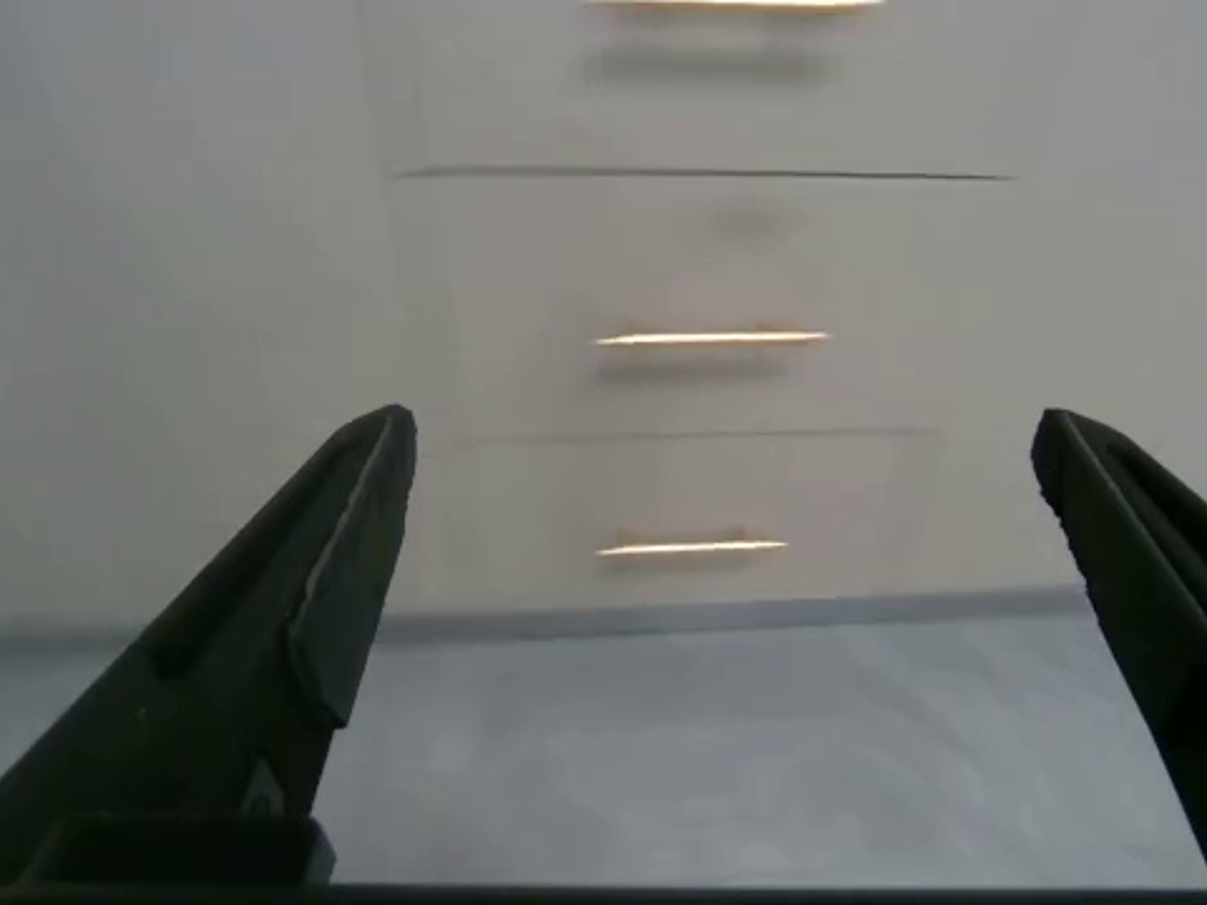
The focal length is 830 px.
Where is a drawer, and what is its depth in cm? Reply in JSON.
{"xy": [536, 84], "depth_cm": 51.9}
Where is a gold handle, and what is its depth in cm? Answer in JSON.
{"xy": [738, 541], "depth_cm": 82.1}
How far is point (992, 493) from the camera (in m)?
0.835
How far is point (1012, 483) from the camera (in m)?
0.830
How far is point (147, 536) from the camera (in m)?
0.727
